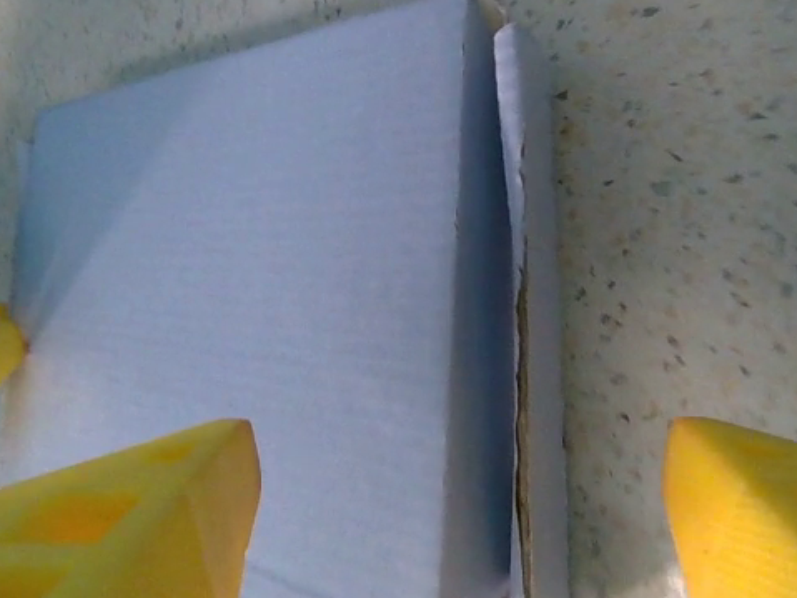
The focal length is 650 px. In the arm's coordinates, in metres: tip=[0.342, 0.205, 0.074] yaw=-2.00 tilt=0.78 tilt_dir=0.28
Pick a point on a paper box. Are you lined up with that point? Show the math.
Paper box: pixel (290, 235)
Spot straight below the gripper: (612, 388)
Error right in the picture ≈ -0.064 m
Error up in the picture ≈ 0.036 m
Picture right, in the arm's axes = (cos(yaw), sin(yaw)) = (cos(-2.00), sin(-2.00)) = (-0.416, -0.909)
Picture up, in the arm's axes = (-sin(yaw), cos(yaw)) = (0.909, -0.416)
Move = error right × picture right + error up × picture up = -0.064 × (-0.416, -0.909) + 0.036 × (0.909, -0.416) = (0.059, 0.043) m
New position = tip + move = (0.342, 0.205) + (0.059, 0.043) = (0.401, 0.248) m
Distance to move = √(0.059² + 0.043²) = 0.073 m
Lined up (within 0.02 m)? 0.073 ≥ 0.02, so no
